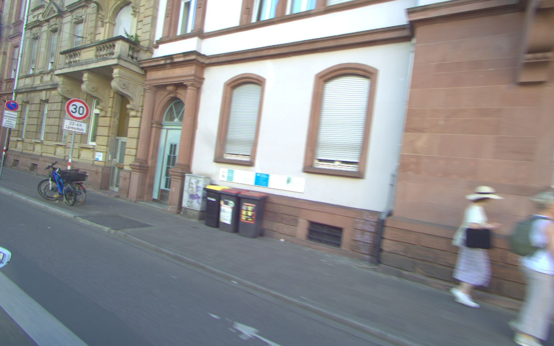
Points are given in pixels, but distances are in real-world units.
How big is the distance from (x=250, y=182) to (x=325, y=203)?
226 cm

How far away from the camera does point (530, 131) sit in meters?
4.45

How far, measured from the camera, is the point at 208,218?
7594mm

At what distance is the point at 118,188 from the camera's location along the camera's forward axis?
35.1ft

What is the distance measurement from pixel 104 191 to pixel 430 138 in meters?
11.4

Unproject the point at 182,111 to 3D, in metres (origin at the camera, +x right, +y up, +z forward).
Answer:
(-3.30, 2.32, 9.84)

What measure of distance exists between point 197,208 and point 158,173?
3.01 meters

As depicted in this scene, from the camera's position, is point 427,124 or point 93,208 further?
point 93,208

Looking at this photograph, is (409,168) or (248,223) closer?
(409,168)

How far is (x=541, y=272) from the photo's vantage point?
10.3 ft

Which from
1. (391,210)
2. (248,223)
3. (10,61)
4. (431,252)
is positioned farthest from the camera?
(10,61)

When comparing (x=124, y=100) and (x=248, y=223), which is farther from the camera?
(x=124, y=100)

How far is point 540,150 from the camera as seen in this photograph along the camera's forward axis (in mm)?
4372

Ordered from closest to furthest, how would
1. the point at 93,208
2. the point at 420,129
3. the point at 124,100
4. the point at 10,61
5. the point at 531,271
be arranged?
the point at 531,271 < the point at 420,129 < the point at 93,208 < the point at 124,100 < the point at 10,61

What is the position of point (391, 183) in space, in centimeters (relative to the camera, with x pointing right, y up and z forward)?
(236, -5, 594)

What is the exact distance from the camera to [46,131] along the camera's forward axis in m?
14.9

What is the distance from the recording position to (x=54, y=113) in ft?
47.8

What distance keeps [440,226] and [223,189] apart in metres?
4.92

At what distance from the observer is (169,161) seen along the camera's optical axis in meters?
11.3

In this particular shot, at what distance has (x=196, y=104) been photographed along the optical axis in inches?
356

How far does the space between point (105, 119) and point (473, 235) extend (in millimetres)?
12747

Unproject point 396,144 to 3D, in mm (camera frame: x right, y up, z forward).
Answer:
(2458, 722, 5948)

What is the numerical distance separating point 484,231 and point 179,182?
768cm
